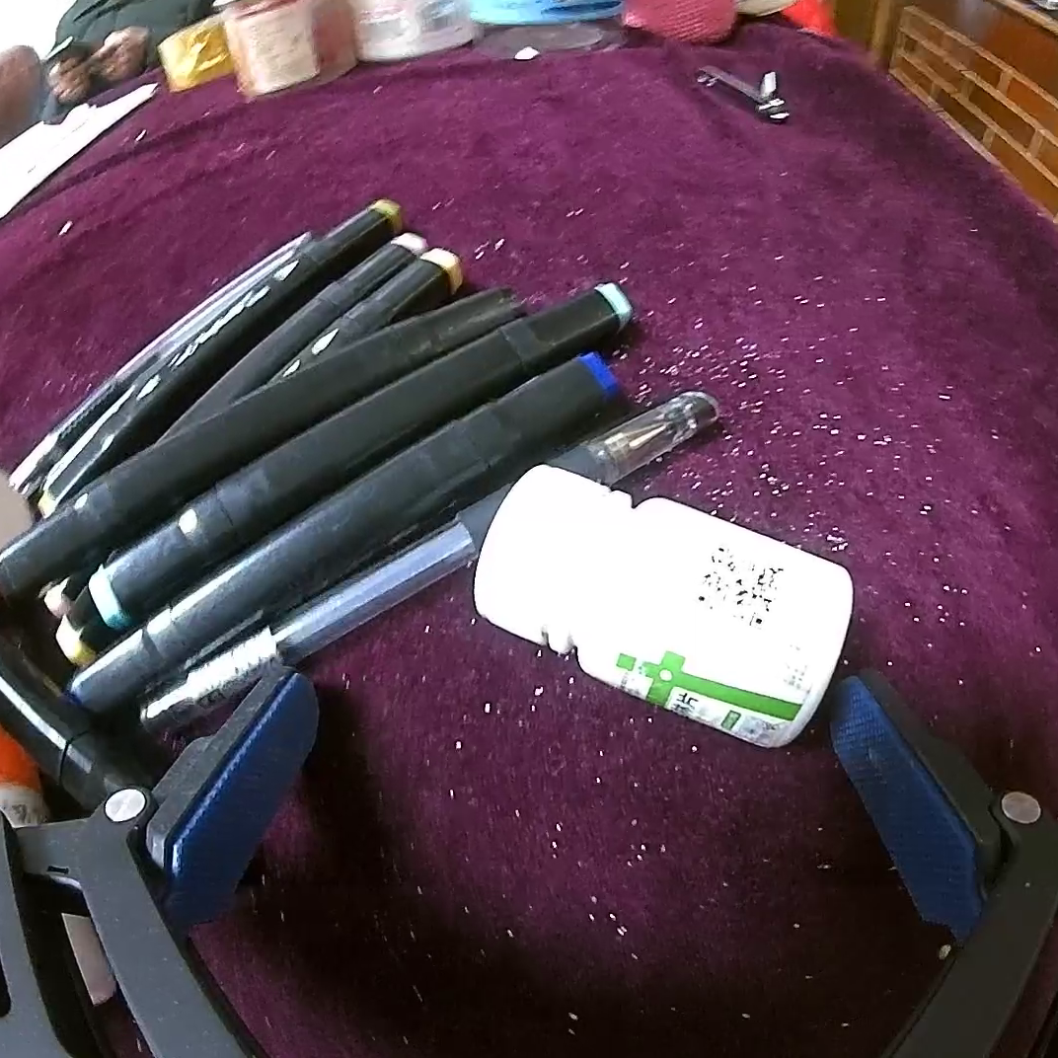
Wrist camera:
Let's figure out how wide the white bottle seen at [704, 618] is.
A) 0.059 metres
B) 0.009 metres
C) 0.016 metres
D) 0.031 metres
D
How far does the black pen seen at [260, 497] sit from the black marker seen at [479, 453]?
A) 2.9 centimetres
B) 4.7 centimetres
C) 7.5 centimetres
B
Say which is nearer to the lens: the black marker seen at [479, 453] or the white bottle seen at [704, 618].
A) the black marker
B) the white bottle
B
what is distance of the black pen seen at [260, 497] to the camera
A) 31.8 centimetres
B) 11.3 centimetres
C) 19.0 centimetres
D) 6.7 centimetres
B
